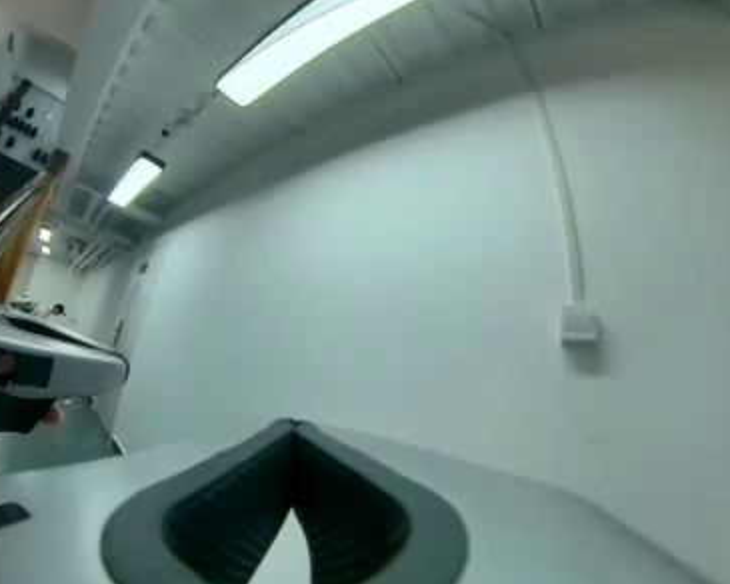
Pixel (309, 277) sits 1.2 m from the camera.
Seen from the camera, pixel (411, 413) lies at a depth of 0.8 m.
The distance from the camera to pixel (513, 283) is 0.8 m.
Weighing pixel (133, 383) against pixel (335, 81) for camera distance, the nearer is pixel (335, 81).
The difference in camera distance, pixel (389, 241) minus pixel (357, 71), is -0.3 m.
